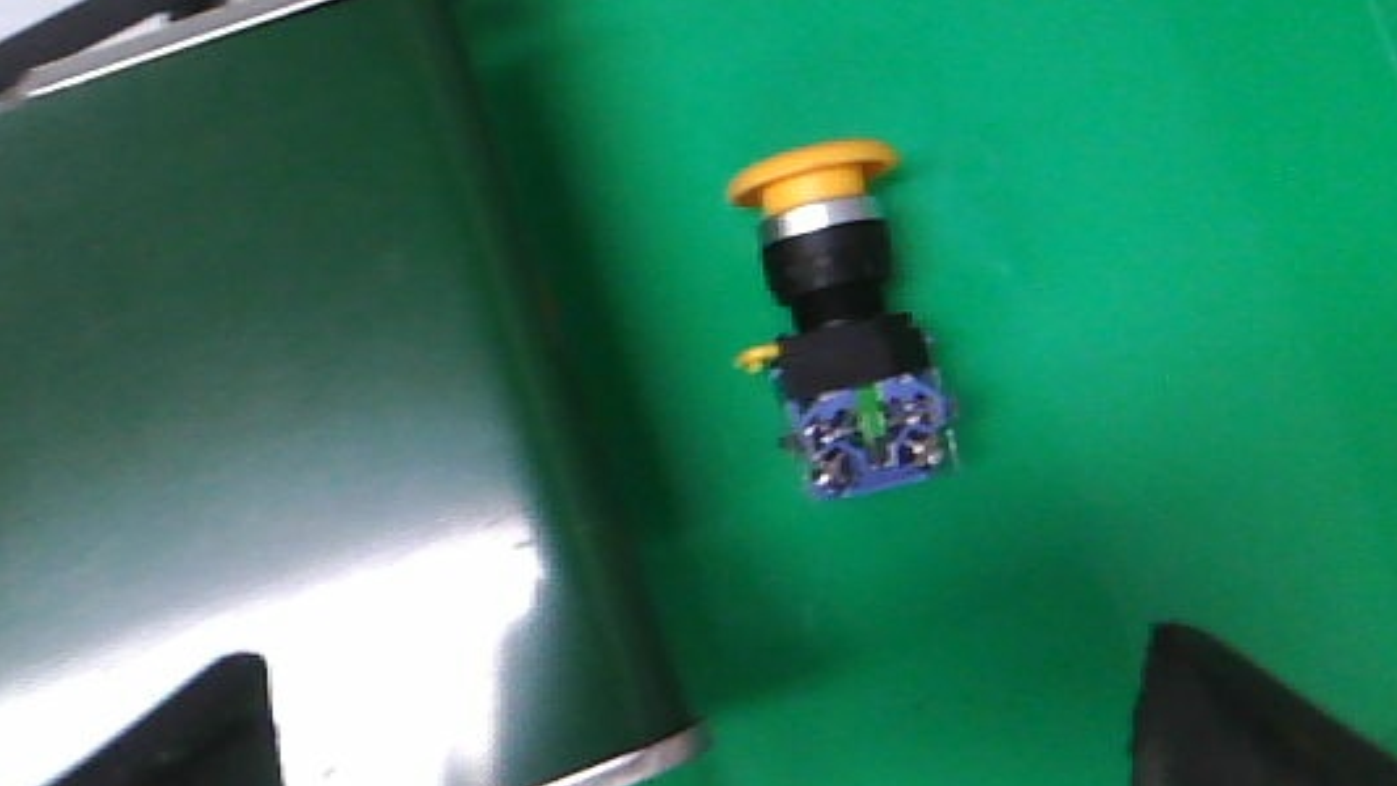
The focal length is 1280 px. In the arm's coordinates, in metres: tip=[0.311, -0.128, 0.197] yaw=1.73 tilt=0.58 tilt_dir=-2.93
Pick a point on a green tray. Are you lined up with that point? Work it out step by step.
Green tray: pixel (1193, 48)
Spot straight below the gripper: (751, 698)
Gap right in the picture ≈ 0.112 m
Gap up in the picture ≈ 0.149 m
Picture right, in the arm's axes = (cos(yaw), sin(yaw)) = (cos(1.73), sin(1.73)) = (-0.159, 0.987)
Picture up, in the arm's axes = (-sin(yaw), cos(yaw)) = (-0.987, -0.159)
Move = gap right * picture right + gap up * picture up = 0.112 * (-0.159, 0.987) + 0.149 * (-0.987, -0.159) = (-0.165, 0.087) m
New position = tip + move = (0.311, -0.128) + (-0.165, 0.087) = (0.146, -0.041) m
Length of the move = sqrt((-0.165)^2 + 0.087^2) = 0.187 m
Lined up (within 0.02 m)? 0.187 >= 0.02, so no
